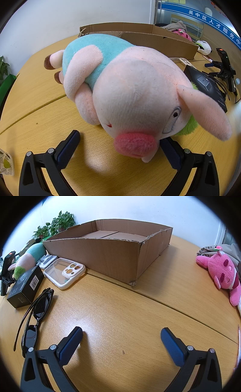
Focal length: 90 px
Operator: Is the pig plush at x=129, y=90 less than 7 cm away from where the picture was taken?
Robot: yes
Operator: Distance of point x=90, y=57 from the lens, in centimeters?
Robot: approx. 6 cm
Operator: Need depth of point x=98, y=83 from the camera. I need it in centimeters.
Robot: approx. 6 cm
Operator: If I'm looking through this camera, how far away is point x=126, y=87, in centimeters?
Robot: approx. 5 cm
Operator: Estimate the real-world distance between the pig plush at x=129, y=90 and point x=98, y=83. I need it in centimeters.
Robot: approx. 2 cm
